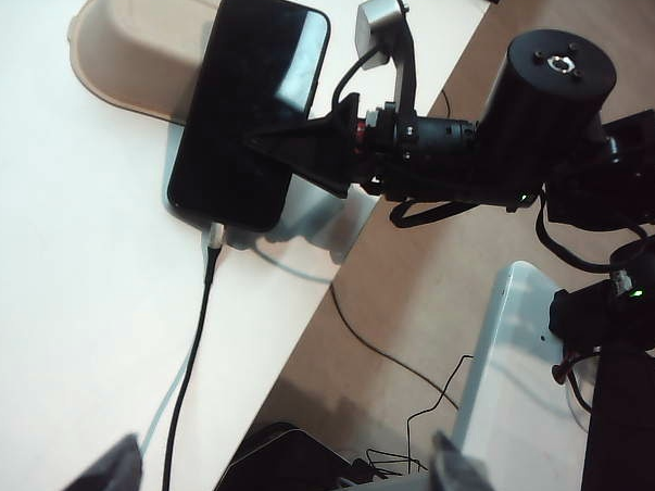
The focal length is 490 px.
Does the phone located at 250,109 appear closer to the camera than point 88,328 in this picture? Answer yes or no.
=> No
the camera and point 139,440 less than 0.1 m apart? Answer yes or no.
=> No
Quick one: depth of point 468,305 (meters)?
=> 1.600 m
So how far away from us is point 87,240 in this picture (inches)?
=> 12.7 in
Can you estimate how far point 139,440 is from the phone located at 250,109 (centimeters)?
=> 23.5 cm
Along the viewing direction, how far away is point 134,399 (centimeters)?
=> 30.0 cm
